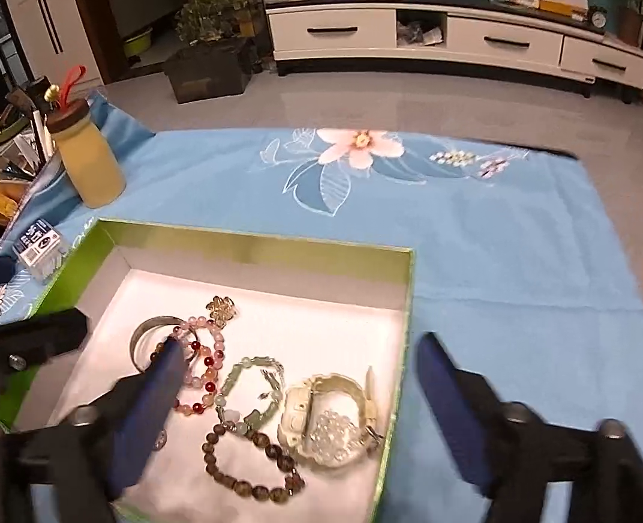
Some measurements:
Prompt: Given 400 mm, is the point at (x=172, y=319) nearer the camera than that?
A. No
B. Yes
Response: B

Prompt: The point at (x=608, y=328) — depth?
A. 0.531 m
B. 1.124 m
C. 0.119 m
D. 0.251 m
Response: D

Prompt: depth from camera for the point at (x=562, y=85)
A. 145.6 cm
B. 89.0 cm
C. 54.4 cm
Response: A

